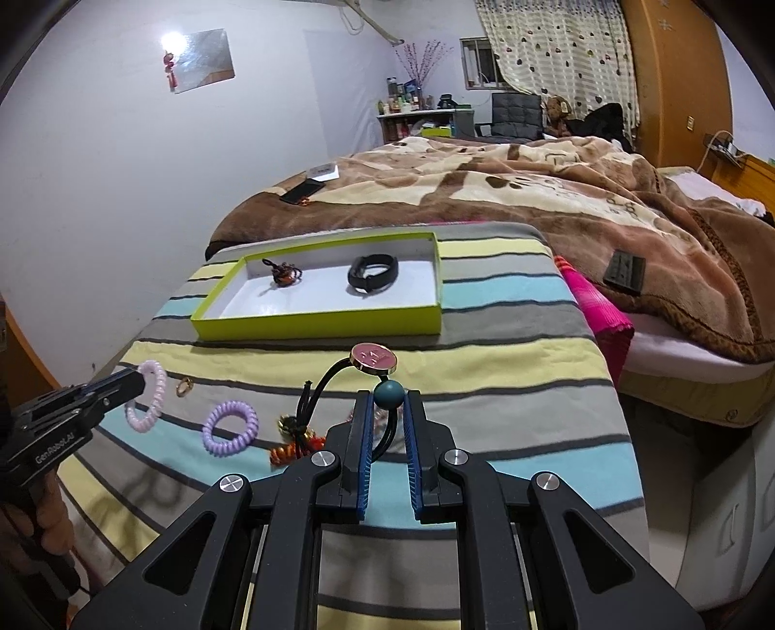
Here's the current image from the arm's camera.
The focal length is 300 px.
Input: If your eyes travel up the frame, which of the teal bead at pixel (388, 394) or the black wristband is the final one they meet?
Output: the black wristband
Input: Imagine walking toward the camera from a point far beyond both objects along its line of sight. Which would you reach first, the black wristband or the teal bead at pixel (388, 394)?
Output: the black wristband
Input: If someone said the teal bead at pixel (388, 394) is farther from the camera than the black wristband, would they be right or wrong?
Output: wrong
